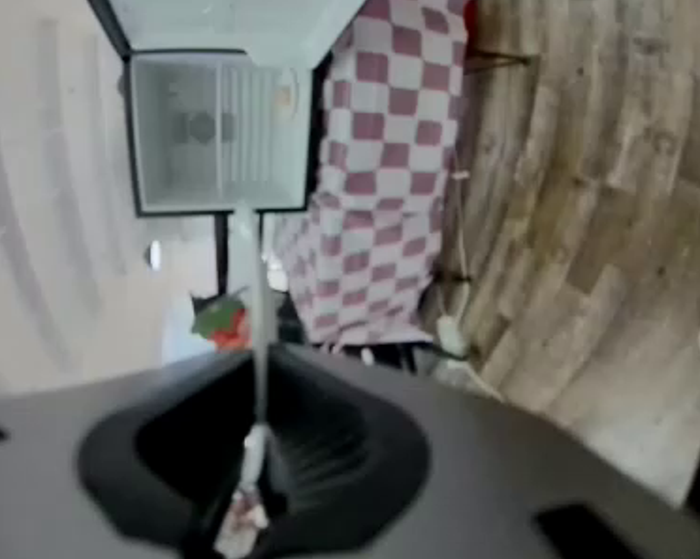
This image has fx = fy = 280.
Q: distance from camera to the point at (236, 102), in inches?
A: Around 25.7 in.
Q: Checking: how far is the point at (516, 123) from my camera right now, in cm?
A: Around 90.6 cm.
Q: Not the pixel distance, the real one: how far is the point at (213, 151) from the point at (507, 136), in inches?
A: Around 40.6 in.
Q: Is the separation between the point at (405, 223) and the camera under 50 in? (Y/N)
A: Y.
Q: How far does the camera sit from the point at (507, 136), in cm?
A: Around 95.6 cm.
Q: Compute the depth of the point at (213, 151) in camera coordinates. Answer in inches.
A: Around 27.6 in.
